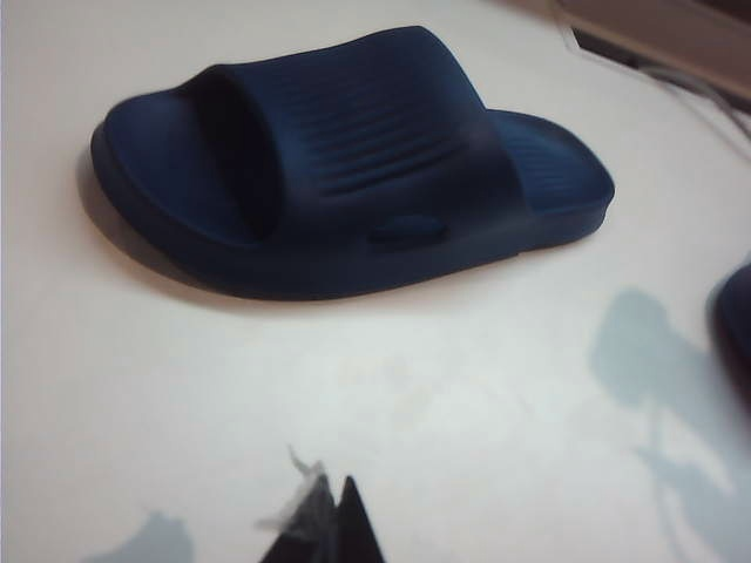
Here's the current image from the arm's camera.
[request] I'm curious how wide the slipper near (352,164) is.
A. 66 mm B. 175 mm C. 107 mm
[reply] C.
